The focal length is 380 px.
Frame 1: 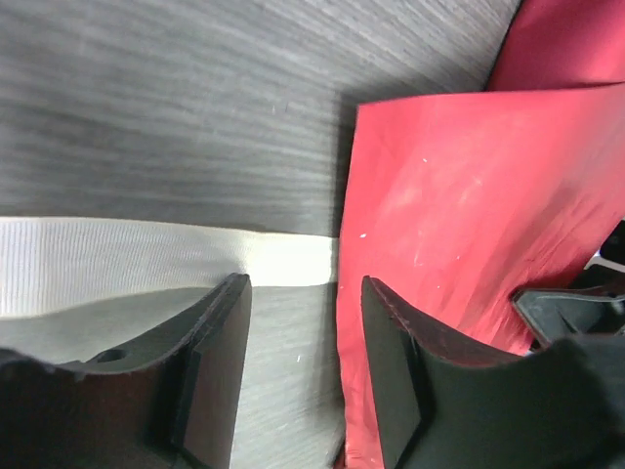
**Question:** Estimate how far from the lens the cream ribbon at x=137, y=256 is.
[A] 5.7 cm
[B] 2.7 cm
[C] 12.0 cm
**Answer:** [C] 12.0 cm

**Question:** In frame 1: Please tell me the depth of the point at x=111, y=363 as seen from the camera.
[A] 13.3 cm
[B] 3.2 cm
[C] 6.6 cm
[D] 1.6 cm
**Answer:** [C] 6.6 cm

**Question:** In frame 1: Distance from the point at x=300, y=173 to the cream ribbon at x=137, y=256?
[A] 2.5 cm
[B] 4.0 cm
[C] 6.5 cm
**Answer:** [C] 6.5 cm

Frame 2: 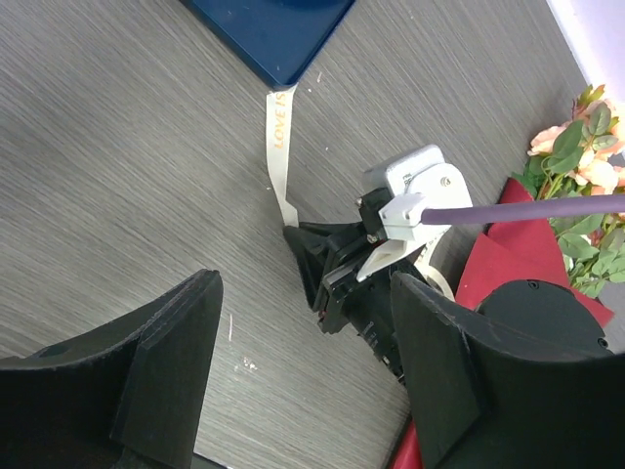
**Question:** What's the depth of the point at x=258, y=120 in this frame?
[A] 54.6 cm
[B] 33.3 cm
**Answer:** [B] 33.3 cm

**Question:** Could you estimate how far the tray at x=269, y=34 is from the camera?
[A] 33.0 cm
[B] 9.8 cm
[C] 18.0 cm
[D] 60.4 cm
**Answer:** [A] 33.0 cm

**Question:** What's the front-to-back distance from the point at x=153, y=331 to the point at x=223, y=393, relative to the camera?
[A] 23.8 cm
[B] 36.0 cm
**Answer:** [A] 23.8 cm

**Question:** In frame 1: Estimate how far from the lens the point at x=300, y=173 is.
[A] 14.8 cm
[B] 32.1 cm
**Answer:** [A] 14.8 cm

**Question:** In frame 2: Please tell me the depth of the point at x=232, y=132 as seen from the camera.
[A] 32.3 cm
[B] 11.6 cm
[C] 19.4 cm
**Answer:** [A] 32.3 cm

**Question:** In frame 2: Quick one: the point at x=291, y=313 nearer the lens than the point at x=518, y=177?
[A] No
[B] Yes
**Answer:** [B] Yes

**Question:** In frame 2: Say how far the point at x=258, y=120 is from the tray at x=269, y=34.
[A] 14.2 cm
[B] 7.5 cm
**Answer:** [B] 7.5 cm

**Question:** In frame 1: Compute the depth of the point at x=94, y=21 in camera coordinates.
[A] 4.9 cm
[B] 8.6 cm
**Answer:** [B] 8.6 cm

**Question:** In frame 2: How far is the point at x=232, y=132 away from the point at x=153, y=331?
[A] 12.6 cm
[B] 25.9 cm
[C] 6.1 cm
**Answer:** [B] 25.9 cm

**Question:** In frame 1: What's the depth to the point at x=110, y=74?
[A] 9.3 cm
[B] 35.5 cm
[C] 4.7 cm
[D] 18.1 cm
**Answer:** [A] 9.3 cm

